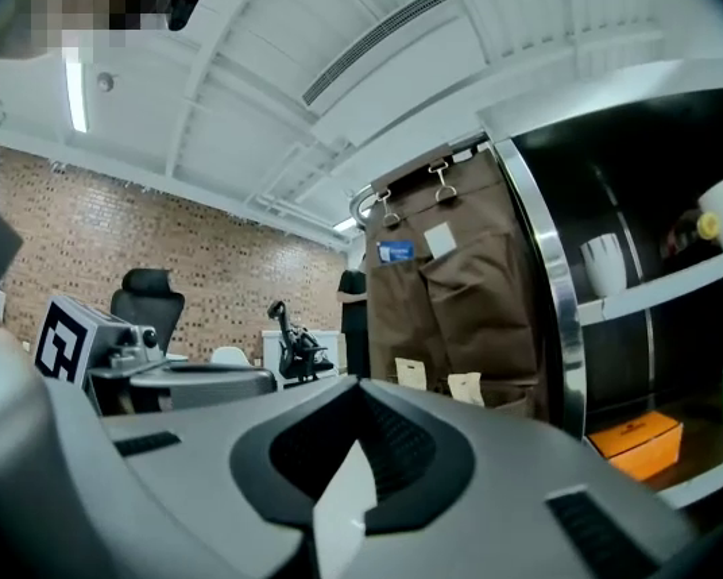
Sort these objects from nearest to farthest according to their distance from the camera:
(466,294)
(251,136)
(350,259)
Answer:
(466,294), (251,136), (350,259)

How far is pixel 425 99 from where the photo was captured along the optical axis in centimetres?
132.1

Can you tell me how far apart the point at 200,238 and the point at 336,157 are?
6.860 feet

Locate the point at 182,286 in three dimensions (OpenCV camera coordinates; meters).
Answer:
(-2.193, 0.005, 2.034)

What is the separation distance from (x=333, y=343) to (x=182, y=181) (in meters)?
3.21

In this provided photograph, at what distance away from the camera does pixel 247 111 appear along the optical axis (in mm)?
1475

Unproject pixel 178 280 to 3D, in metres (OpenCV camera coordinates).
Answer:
(-2.238, -0.076, 2.002)

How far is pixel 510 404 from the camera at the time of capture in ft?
0.65

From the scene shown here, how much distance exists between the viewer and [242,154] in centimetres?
197.4

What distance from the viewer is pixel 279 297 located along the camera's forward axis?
3064mm

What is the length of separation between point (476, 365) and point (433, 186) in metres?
0.27

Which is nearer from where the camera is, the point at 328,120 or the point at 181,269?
the point at 328,120

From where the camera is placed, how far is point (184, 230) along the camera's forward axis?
207.4cm

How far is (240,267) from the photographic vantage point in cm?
264.6

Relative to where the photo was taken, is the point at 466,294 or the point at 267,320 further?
the point at 267,320

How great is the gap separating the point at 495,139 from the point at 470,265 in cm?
19.7

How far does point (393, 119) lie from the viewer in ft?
5.02

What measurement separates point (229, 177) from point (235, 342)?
7.392 ft

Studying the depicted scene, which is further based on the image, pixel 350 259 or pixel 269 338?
pixel 350 259

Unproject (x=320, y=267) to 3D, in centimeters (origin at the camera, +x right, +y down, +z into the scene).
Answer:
(-77.0, -39.9, 374.6)

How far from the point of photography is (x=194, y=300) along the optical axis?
2133 millimetres

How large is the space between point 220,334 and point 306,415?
2941 mm

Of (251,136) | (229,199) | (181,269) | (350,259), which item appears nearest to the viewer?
(251,136)
